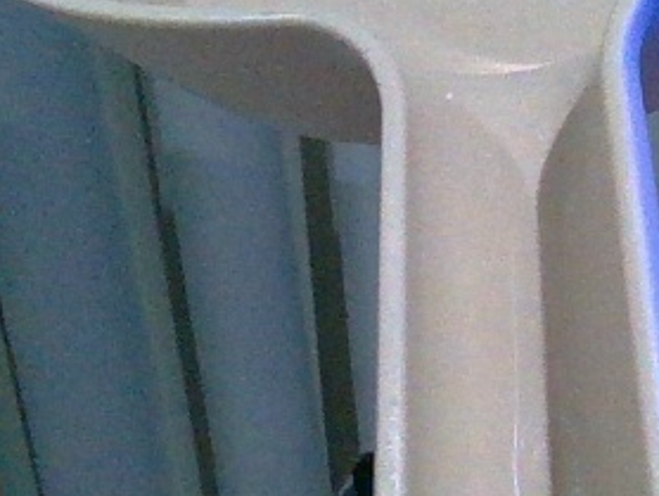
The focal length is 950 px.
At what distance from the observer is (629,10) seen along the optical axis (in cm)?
9.4

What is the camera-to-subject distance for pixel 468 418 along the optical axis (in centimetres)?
9.3

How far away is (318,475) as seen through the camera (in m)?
0.884

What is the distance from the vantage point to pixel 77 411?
872mm

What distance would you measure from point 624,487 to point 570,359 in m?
0.020

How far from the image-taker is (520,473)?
9.4cm

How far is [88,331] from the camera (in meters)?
0.850

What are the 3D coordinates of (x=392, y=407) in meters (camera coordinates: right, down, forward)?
(0.006, 0.014, 0.083)

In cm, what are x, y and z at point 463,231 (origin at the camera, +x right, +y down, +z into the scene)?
(1.5, -0.2, 10.5)

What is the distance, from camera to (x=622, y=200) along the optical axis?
0.085 m

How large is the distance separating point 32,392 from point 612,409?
84.2cm

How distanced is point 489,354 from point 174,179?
718mm

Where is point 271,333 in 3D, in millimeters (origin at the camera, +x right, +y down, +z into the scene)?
(-48, 75, 829)

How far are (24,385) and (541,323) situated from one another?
81.9 cm

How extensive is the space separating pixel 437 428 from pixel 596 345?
1.7 cm

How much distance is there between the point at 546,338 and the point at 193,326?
29.91 inches

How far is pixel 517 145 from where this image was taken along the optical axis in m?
0.116

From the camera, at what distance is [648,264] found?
0.266 feet
